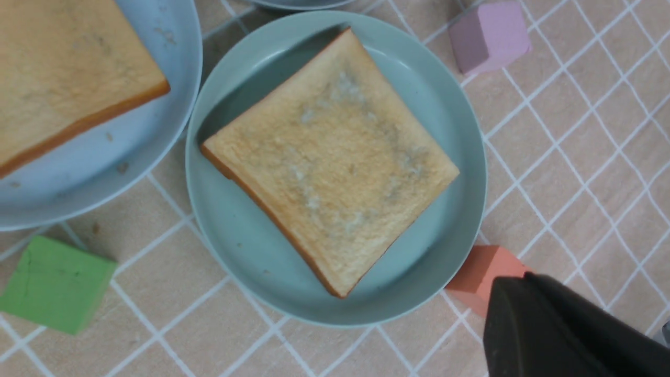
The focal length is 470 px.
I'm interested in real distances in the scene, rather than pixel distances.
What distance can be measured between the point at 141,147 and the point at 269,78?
8.4 centimetres

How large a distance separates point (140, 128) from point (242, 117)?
0.057m

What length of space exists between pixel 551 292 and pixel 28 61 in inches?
9.94

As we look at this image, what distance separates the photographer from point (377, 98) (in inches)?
11.07

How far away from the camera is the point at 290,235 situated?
263 millimetres

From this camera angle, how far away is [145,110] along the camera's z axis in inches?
10.34

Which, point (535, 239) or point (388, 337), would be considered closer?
point (388, 337)

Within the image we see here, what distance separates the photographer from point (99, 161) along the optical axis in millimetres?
252

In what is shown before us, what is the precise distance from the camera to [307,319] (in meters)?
0.257

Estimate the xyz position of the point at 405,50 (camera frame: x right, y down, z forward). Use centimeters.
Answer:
(4.4, -9.3, 30.6)

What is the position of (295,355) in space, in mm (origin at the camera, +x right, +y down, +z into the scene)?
(-24, 93, 273)

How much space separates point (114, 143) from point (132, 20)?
0.234 ft

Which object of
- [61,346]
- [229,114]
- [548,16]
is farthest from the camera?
[548,16]

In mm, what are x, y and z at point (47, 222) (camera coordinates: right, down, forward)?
(-137, 13, 225)

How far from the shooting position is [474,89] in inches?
13.32

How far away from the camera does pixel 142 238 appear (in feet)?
0.841

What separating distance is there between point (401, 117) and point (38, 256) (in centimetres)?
20.1

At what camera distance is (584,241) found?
35.2 cm

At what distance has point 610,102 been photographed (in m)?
0.378

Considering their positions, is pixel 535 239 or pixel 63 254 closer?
pixel 63 254

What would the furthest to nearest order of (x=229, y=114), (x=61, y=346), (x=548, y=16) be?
(x=548, y=16)
(x=229, y=114)
(x=61, y=346)

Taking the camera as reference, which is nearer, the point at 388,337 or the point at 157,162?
the point at 157,162

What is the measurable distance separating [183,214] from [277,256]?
57mm
